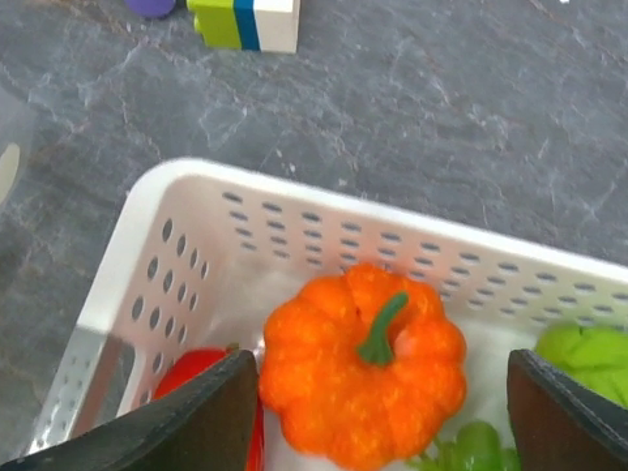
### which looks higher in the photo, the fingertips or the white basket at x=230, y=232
The white basket at x=230, y=232

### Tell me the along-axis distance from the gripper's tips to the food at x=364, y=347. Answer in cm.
3 cm

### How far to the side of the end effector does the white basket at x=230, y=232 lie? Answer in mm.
Left 64 mm

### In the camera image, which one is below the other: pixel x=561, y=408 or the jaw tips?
Pixel x=561, y=408

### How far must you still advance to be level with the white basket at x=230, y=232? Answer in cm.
9 cm

